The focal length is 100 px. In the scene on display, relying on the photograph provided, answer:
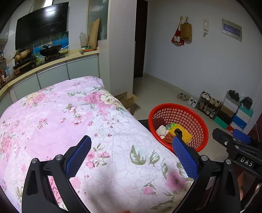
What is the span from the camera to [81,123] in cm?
23.6

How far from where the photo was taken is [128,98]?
1191mm

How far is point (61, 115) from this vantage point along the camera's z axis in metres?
0.252

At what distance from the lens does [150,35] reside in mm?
1788

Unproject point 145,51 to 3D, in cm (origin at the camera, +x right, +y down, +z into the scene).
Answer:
(35.1, -138.1, 212.9)

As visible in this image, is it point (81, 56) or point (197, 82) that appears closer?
point (81, 56)

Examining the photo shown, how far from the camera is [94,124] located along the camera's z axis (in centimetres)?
23.7

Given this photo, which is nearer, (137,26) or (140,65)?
(137,26)

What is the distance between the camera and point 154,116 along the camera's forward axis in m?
0.338

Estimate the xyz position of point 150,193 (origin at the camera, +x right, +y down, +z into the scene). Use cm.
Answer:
(3.2, 13.6, 12.0)

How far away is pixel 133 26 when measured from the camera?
794 millimetres

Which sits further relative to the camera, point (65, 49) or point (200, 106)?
point (200, 106)

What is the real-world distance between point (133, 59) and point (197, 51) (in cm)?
120.9

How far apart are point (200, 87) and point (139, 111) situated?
123.1 centimetres

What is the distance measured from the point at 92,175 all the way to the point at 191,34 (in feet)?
6.603

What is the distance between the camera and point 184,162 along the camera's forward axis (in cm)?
7.1

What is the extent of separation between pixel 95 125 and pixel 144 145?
126 mm
